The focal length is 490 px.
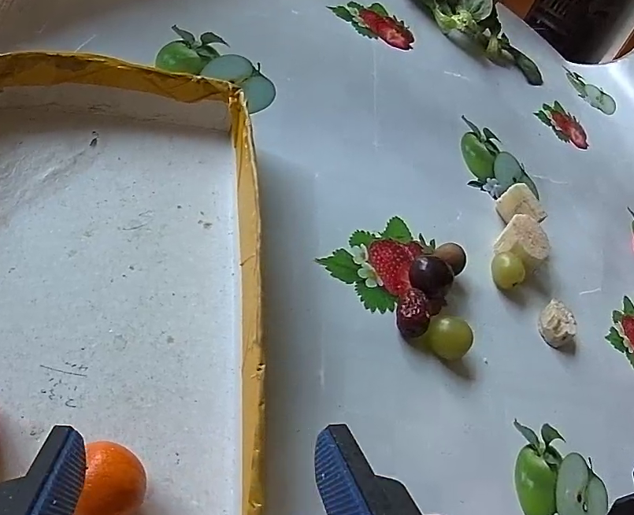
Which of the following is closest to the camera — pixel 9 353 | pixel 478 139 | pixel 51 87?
pixel 9 353

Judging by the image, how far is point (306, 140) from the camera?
337 millimetres

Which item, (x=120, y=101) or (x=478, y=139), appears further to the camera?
(x=478, y=139)

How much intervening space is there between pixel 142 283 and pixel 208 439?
0.085m

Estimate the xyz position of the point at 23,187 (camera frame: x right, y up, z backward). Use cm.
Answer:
(-16.2, 4.4, -23.6)

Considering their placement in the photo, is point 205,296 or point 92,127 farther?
point 92,127

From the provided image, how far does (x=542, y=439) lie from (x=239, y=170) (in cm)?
24.7

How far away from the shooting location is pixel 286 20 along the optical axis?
38.7 cm

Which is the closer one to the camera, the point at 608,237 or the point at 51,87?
the point at 51,87

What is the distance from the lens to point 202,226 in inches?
10.32

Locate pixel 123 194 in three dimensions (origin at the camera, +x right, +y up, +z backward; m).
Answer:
(-0.108, 0.038, -0.258)

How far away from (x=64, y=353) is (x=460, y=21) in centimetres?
49.4

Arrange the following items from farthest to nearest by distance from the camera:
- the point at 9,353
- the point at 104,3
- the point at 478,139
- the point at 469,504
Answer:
1. the point at 478,139
2. the point at 104,3
3. the point at 469,504
4. the point at 9,353

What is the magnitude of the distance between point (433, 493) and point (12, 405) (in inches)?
8.15

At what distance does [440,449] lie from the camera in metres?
0.240

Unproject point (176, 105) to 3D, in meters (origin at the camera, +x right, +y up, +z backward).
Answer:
(-0.086, 0.099, -0.293)

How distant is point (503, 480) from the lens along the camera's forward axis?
24.0 cm

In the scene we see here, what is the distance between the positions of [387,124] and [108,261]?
0.799ft

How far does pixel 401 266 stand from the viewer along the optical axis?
0.306 meters

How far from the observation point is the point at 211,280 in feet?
0.801

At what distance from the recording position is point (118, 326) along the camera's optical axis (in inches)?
8.38

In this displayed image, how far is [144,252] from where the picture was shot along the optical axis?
0.241 metres

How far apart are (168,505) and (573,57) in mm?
3439
